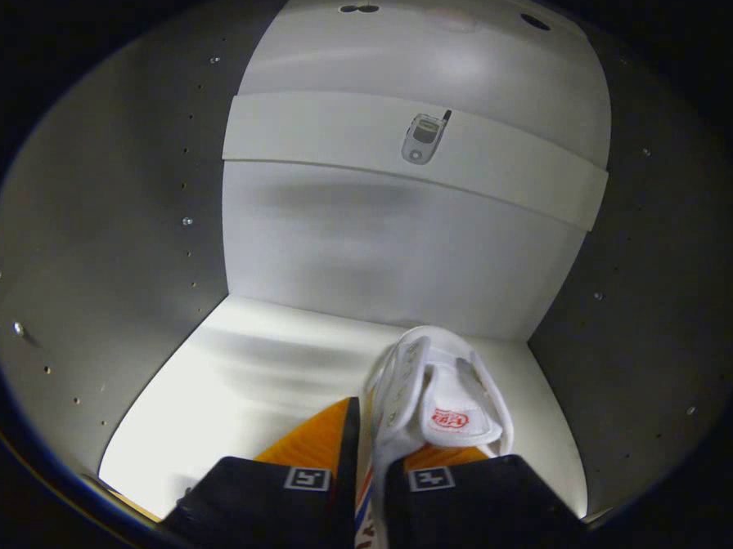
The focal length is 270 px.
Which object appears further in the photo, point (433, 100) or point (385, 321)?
point (385, 321)

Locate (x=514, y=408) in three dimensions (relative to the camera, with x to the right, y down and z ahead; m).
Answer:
(0.115, 0.119, 0.160)

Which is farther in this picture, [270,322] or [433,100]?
[270,322]

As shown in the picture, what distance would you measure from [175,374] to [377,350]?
16.1 cm

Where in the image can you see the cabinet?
[92, 252]

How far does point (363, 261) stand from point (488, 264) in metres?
0.108

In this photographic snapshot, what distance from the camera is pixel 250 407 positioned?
13.2cm

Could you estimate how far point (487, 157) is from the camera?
0.171 metres

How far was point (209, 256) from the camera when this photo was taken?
214 mm

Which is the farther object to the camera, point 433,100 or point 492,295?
point 492,295

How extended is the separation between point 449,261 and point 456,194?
65mm

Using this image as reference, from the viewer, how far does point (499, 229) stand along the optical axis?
198 mm

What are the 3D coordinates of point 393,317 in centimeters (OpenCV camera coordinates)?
(2.5, 4.6, 24.7)

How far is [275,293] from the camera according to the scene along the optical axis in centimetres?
24.9

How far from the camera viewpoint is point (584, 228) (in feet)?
0.600

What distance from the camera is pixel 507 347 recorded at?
0.239 metres

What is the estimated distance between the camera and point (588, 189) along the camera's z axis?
16.4 cm
